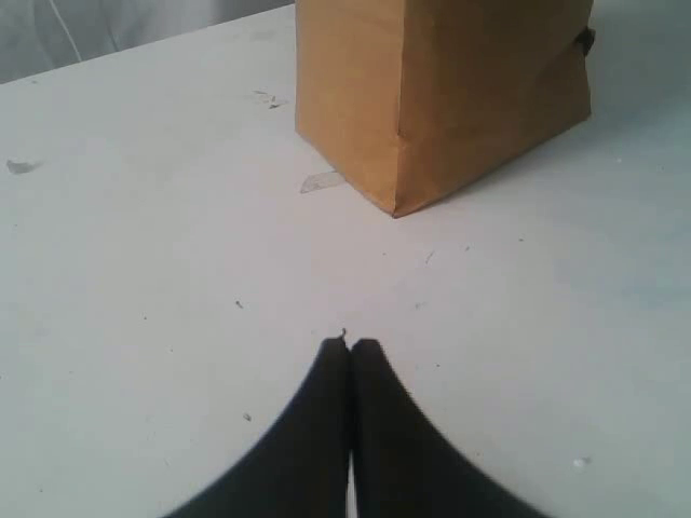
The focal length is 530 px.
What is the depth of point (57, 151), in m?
0.495
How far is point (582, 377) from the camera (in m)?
0.266
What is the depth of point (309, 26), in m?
0.376
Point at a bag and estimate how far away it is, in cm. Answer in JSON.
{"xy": [423, 92], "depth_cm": 32.6}
